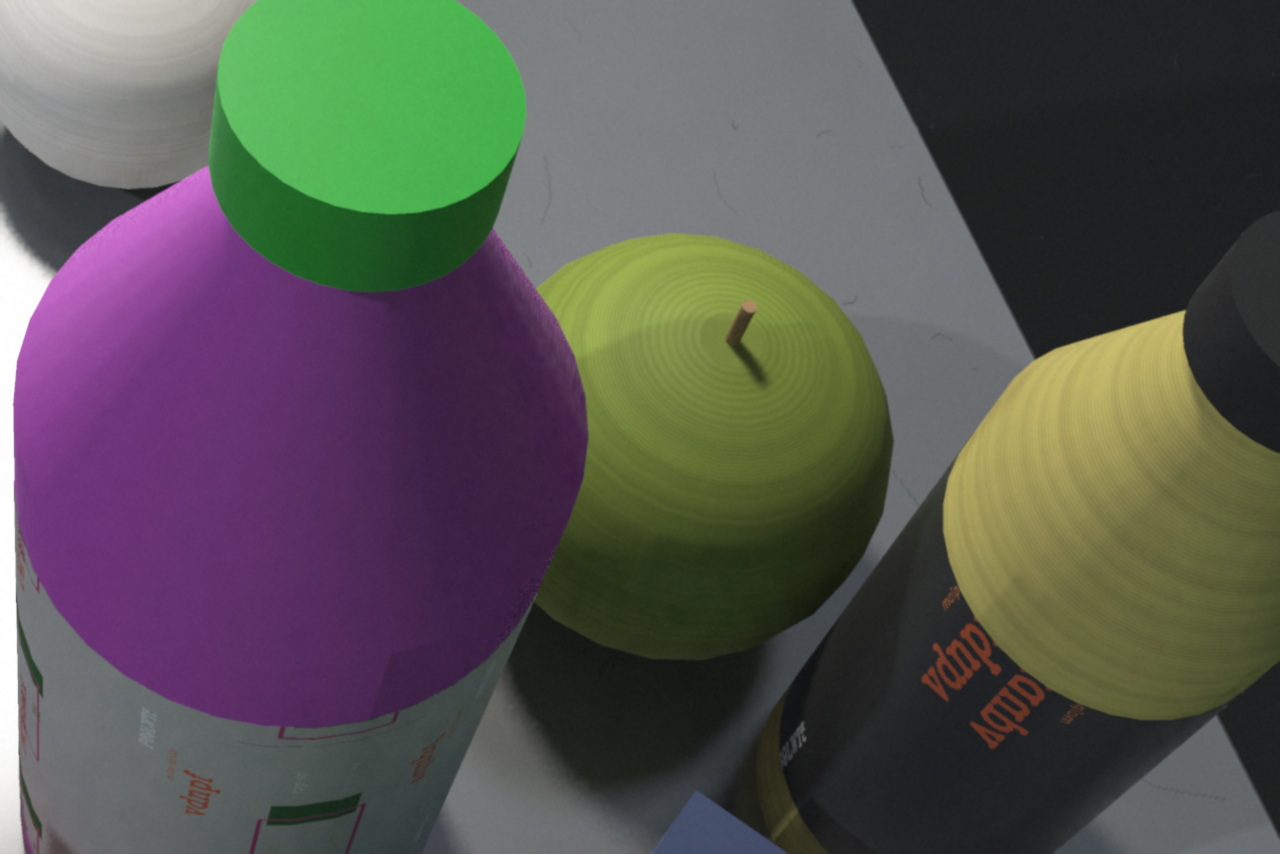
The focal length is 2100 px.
Question: Which one is closer to the lens, the bottle at <290, 457> or the spot at <97, 65>, in this image?
Answer: the bottle at <290, 457>

Question: Camera distance of the spot at <555, 328>?
Answer: ~25.6cm

Question: Using depth, how far is the spot at <97, 65> from the bottle at <290, 457>?
Answer: ~18.2cm

Question: Estimate the distance from the camera to the spot at <813, 815>.
Answer: ~36.6cm

Question: Distance from camera to the spot at <808, 851>: does it exceed 20cm? Return a boolean.
Answer: true

